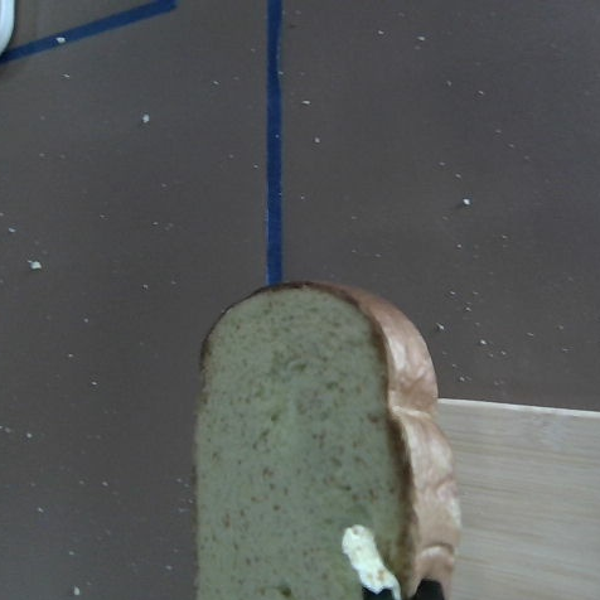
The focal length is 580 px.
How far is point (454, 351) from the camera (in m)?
0.285
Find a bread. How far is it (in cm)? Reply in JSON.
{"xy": [319, 440], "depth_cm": 15.6}
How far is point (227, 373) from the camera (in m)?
0.172
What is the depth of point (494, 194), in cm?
28.4
